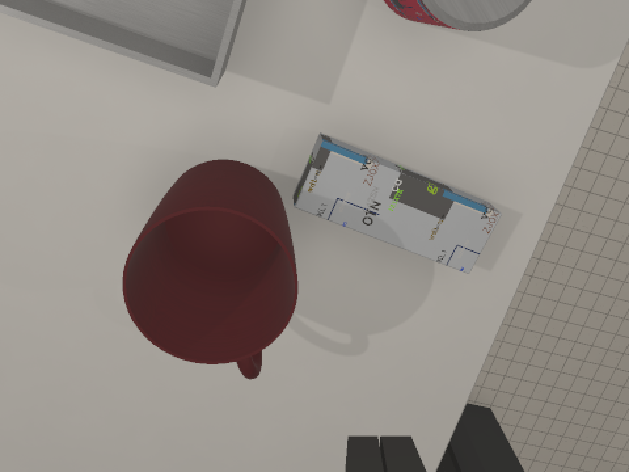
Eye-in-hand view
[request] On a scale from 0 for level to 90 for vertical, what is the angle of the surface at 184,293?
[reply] 88°
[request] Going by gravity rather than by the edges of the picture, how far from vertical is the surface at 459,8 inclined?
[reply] 90°
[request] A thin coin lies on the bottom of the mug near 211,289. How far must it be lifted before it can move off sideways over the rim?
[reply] 11 cm
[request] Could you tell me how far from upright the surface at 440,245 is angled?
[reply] 90°
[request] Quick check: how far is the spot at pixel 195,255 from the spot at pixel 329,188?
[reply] 11 cm
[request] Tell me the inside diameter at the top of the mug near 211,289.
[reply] 9 cm
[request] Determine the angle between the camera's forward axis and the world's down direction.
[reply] 21°
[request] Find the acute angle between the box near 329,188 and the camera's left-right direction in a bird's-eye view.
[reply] 23°
